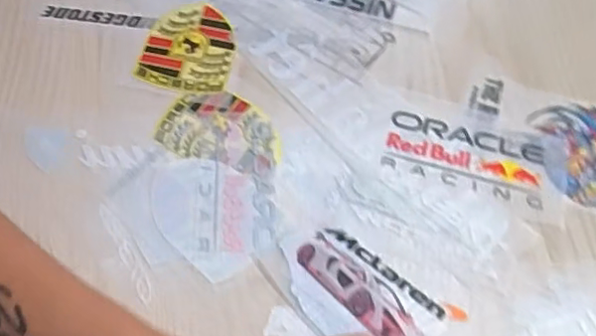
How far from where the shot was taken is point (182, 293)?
0.312 metres

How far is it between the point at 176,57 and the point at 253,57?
0.051 meters

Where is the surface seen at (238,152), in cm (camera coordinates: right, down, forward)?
(-3.7, -0.9, 35.8)

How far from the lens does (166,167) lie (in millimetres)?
345

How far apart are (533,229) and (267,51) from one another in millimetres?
190

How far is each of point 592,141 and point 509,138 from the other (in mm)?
49

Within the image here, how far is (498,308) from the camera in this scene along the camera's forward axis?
332 mm

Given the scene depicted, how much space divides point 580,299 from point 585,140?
10.3cm

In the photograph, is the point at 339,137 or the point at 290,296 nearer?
the point at 290,296

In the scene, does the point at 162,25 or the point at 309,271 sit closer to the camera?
the point at 309,271

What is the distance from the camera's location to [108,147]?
1.134 ft

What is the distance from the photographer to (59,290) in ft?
0.767

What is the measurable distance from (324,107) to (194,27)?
10.4 centimetres

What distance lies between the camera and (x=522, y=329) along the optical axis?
32.9 cm

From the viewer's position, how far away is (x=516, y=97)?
1.342ft

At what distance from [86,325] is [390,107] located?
9.35 inches

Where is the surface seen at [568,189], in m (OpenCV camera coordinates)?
(0.149, 0.013, 0.378)

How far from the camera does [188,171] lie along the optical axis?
13.59 inches

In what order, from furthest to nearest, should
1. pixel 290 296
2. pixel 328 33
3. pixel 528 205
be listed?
pixel 328 33, pixel 528 205, pixel 290 296

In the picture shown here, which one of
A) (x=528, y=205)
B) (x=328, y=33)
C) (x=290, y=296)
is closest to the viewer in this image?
(x=290, y=296)

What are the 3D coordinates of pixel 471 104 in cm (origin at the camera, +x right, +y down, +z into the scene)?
(10.2, -3.9, 40.1)

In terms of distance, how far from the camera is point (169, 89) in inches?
14.78
